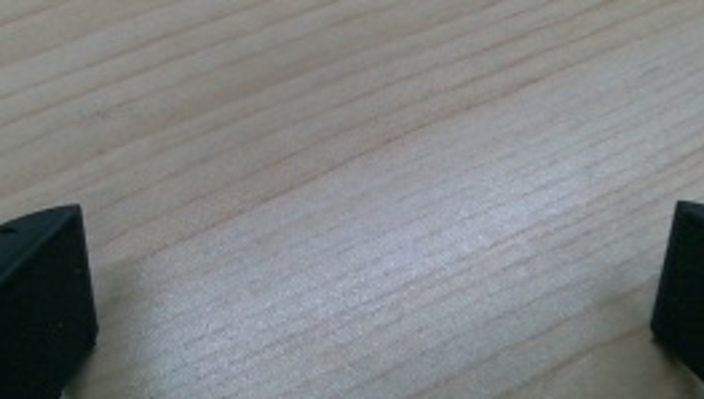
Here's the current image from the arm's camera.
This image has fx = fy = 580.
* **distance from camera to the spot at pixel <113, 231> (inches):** 4.3
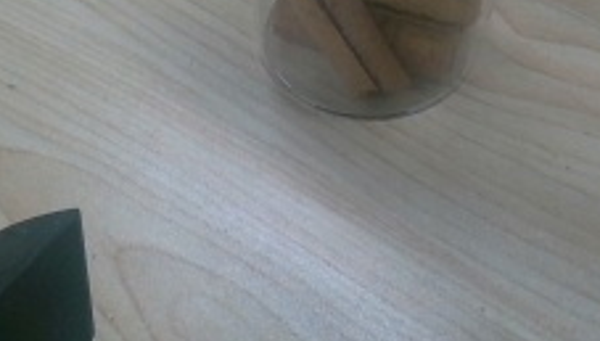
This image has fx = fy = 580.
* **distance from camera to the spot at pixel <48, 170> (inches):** 6.3
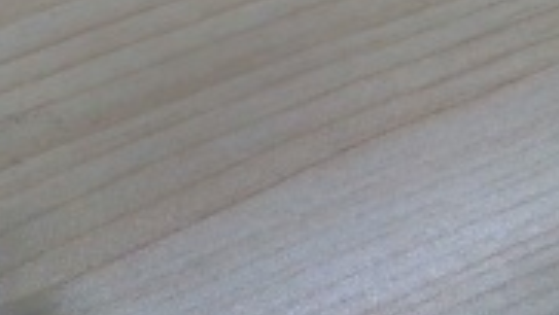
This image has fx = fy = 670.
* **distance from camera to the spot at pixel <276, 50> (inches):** 5.3
